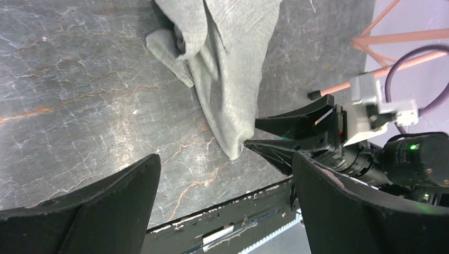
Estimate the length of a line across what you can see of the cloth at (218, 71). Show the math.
True span ≈ 14.9 cm
Edges: (158, 59), (260, 80)
Span in pixels = √((260 − 158)² + (80 − 59)²) = 104 px
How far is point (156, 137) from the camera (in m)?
0.295
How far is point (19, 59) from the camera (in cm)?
19.7
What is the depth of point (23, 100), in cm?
20.3
